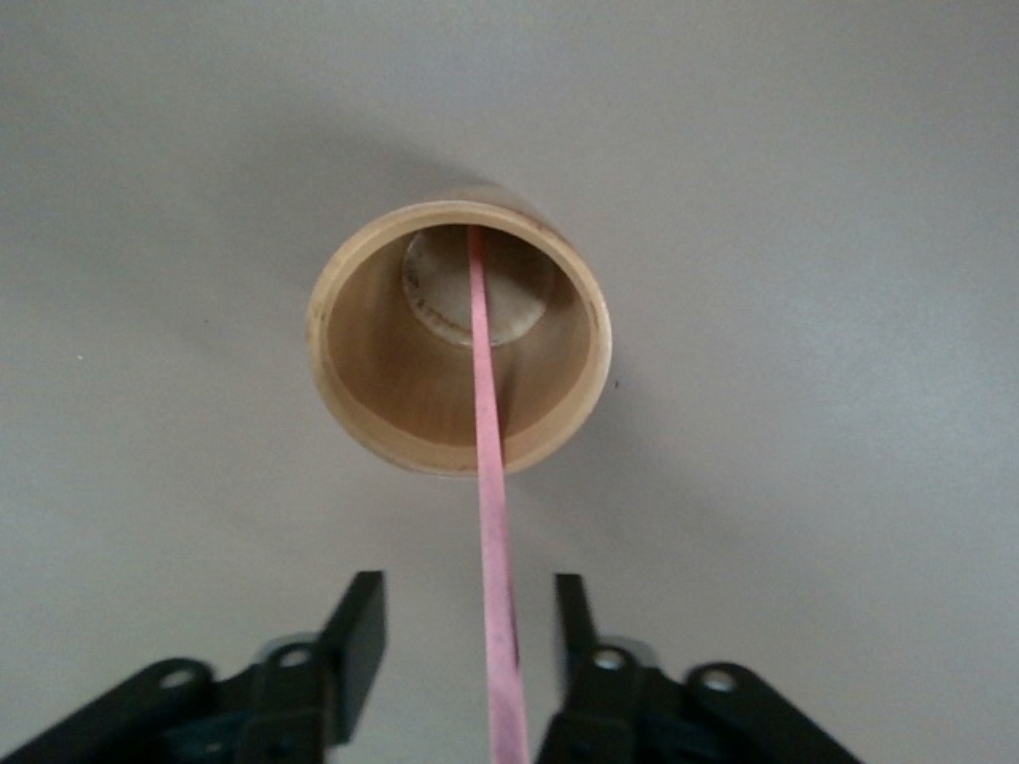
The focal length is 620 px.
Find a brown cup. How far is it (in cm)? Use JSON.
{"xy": [390, 298], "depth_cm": 24.7}
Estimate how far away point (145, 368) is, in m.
0.296
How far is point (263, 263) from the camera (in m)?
0.280
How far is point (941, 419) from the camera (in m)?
0.316
